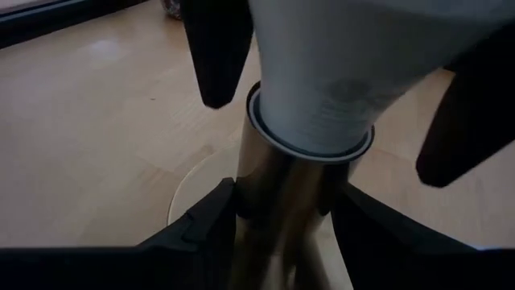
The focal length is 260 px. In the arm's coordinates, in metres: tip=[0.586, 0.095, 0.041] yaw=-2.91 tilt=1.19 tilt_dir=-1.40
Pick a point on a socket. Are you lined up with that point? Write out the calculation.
Socket: pixel (278, 193)
Spot straight below the gripper: (272, 223)
Gap right in the image ≈ -0.009 m (measured in the arm's xy plane; from this camera angle, the point appears right of the landing spot)
Gap up in the image ≈ -0.020 m (measured in the arm's xy plane; from this camera angle, the point appears above the landing spot)
Image right, in the arm's axes = (cos(yaw), sin(yaw)) = (cos(-2.91), sin(-2.91)) = (-0.973, -0.230)
Image up, in the arm's axes = (-sin(yaw), cos(yaw)) = (0.230, -0.973)
Move = gap right × image right + gap up × image up = -0.009 × (-0.973, -0.230) + (-0.020) × (0.230, -0.973) = (0.004, 0.022) m
New position = tip + move = (0.586, 0.095) + (0.004, 0.022) = (0.590, 0.117) m
Length of the move = √(0.004² + 0.022²) = 0.022 m
Lined up (within 0.02 m)? 0.022 ≥ 0.02, so no
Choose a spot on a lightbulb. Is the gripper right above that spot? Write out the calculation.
Lightbulb: pixel (338, 72)
Spot straight below the gripper: (272, 223)
Gap right in the image ≈ -0.006 m (measured in the arm's xy plane; from this camera angle, the point appears right of the landing spot)
Gap up in the image ≈ -0.023 m (measured in the arm's xy plane; from this camera angle, the point appears above the landing spot)
Image right, in the arm's axes = (cos(yaw), sin(yaw)) = (cos(-2.91), sin(-2.91)) = (-0.973, -0.230)
Image up, in the arm's axes = (-sin(yaw), cos(yaw)) = (0.230, -0.973)
Move = gap right × image right + gap up × image up = -0.006 × (-0.973, -0.230) + (-0.023) × (0.230, -0.973) = (0.001, 0.024) m
New position = tip + move = (0.586, 0.095) + (0.001, 0.024) = (0.587, 0.119) m
Length of the move = √(0.001² + 0.024²) = 0.024 m
Lined up (within 0.02 m)? 0.024 ≥ 0.02, so no
